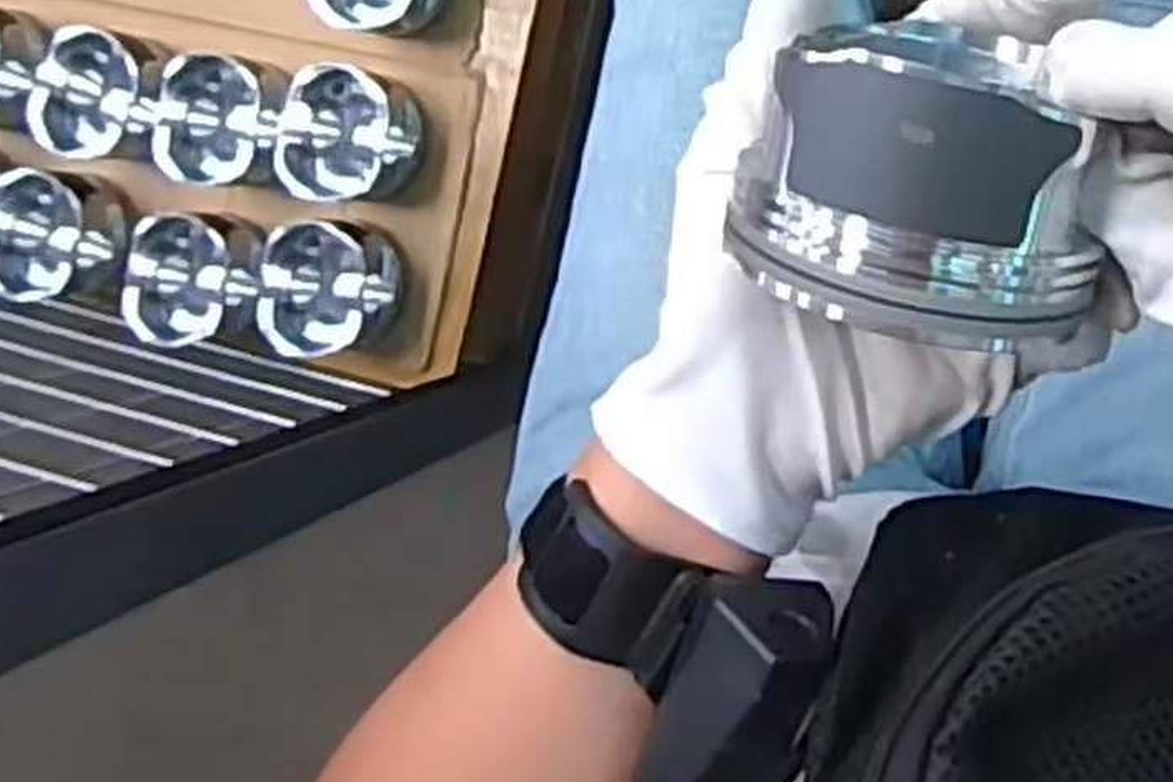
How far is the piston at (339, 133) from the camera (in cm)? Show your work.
Endpoints: (273, 142), (425, 142)
Actual size: about 9.9 cm
Size in the image = 425 - 273 = 152 px
Focal length: about 1250 px
Distance from the camera = focal length * actual size / size in the image = 1250 * 9.9 / 152 = 81.4 cm
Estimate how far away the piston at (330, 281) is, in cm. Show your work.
Endpoints: (257, 290), (405, 290)
Actual size: about 9.6 cm
Size in the image = 405 - 257 = 148 px
Distance from the camera = focal length * actual size / size in the image = 1250 * 9.6 / 148 = 81.1 cm
